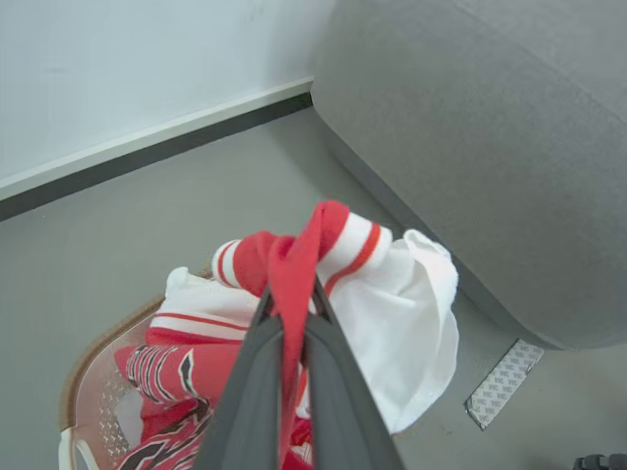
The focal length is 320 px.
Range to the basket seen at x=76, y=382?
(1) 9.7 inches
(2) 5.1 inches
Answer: 1
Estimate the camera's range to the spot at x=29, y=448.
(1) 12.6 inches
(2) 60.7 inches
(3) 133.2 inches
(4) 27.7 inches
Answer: 1
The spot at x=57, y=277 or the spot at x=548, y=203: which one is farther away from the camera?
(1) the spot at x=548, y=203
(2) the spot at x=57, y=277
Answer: 2
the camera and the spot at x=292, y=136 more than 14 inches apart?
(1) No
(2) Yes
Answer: 2
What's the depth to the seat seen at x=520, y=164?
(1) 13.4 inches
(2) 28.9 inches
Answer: 1
